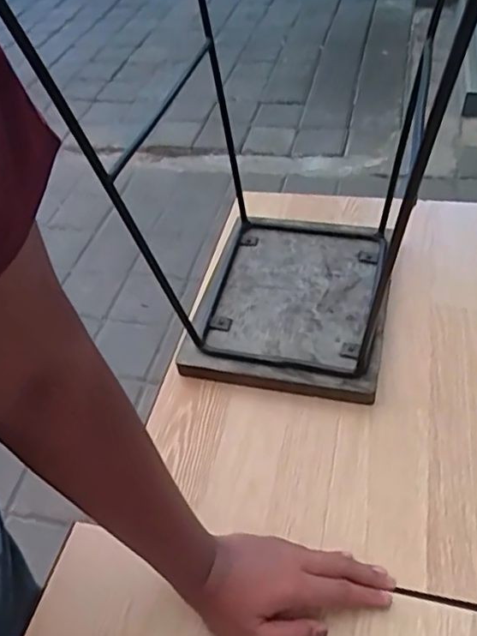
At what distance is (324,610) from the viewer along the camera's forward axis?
0.541 meters

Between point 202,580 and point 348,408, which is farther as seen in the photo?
point 348,408

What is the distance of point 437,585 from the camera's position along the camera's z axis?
0.584m

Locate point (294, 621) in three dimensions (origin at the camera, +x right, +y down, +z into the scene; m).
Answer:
(0.046, 0.253, 0.529)

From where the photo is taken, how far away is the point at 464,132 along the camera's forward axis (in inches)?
95.91

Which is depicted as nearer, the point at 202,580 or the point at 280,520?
the point at 202,580

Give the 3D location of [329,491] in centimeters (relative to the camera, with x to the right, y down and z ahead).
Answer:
(9.5, 18.2, 65.8)

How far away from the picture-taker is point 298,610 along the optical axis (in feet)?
1.742

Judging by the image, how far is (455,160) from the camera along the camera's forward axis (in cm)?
230.9

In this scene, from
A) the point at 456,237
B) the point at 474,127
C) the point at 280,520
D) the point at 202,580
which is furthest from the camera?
the point at 474,127

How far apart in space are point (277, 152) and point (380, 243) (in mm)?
1765

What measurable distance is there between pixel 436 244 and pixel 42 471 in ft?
2.026

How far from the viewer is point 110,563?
0.592 metres

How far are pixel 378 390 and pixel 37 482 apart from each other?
40.36 inches

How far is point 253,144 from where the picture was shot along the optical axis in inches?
100.84

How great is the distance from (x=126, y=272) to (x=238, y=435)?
1.567 m

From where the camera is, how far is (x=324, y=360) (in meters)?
0.729

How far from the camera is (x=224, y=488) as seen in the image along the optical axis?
0.663 metres

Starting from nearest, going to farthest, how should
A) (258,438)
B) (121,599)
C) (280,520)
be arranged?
1. (121,599)
2. (280,520)
3. (258,438)

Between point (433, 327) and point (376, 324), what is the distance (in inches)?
3.38

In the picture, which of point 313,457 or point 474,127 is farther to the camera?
point 474,127

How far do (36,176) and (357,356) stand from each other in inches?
19.55

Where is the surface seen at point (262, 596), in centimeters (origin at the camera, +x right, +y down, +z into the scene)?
(2.0, 23.3, 53.1)
